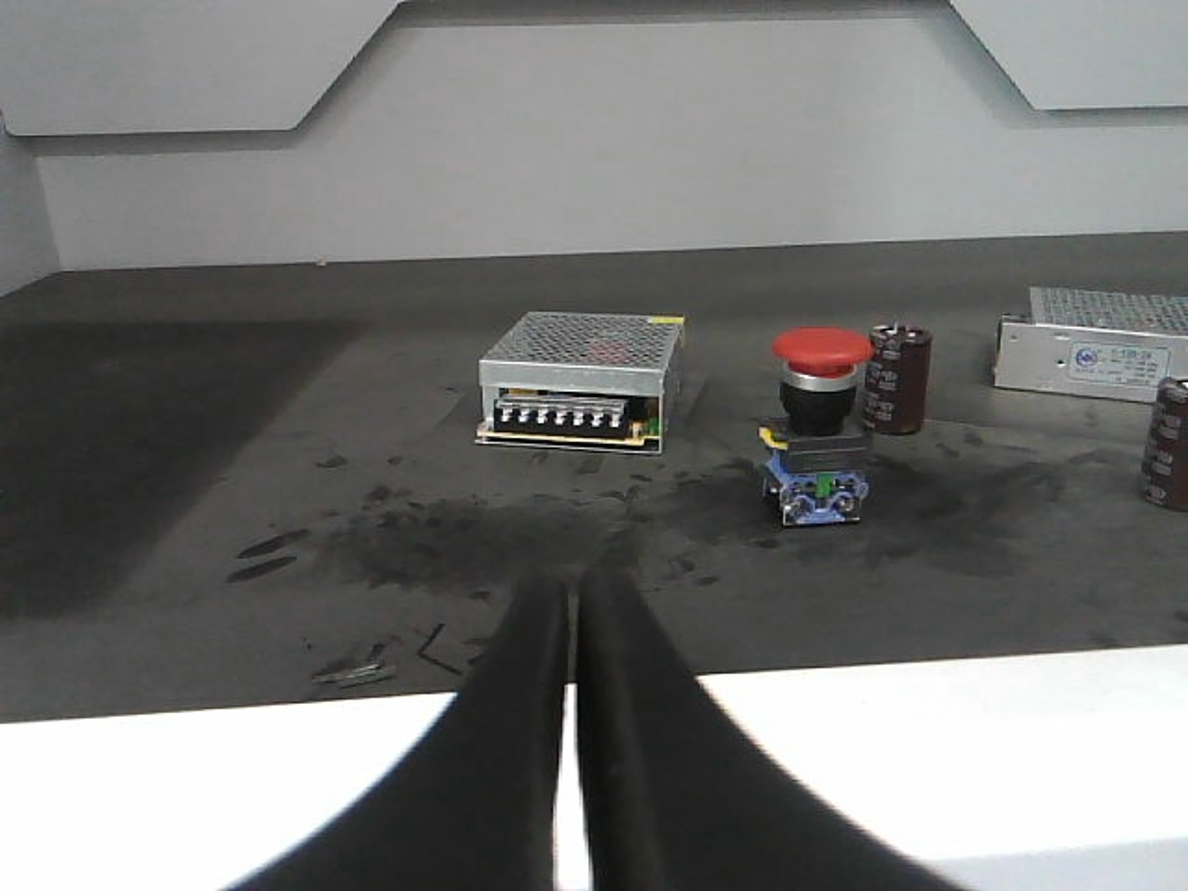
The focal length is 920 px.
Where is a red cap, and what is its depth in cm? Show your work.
Position in the image: (813, 351)
Edge pixels: (773, 351), (871, 351)
Apparent size = 871 - 773 = 98 px
Real size: about 3.8 cm
Depth = focal length * real size / apparent size = 920 * 3.8 / 98 = 35.7 cm
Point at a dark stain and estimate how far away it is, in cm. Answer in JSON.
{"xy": [273, 565], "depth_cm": 36.3}
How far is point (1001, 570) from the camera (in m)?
0.35
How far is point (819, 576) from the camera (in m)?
0.34
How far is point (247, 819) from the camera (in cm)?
21.0
